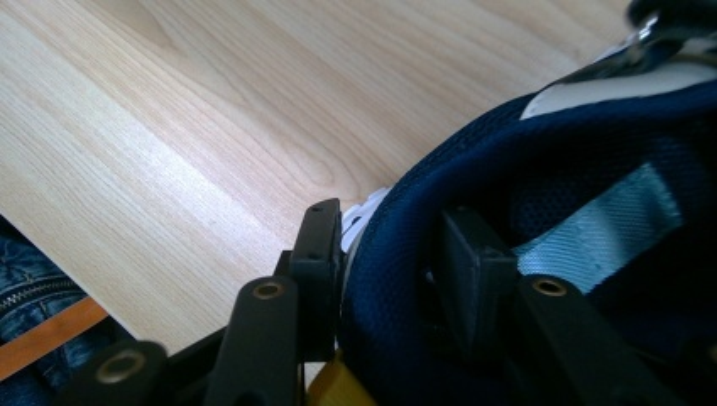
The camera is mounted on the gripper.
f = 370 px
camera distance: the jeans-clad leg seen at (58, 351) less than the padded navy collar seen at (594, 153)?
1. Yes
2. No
2.
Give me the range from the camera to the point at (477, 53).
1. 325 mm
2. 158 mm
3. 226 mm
2.
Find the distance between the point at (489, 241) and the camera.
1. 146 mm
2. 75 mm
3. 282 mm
2.
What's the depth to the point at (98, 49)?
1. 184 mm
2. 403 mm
1.
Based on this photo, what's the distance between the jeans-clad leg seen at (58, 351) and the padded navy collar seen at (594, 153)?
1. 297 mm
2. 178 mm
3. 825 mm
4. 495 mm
1.
